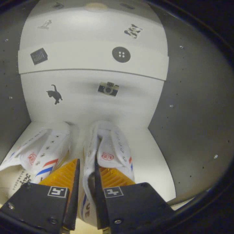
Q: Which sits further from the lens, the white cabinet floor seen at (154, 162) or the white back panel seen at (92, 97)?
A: white back panel
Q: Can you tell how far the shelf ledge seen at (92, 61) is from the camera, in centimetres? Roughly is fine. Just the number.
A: 18
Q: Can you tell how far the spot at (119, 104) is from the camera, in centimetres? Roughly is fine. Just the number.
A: 25
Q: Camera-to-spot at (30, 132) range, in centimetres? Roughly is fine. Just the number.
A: 18
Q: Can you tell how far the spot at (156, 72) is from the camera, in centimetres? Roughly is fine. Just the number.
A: 22
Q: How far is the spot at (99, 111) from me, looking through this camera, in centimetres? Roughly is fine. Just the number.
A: 25
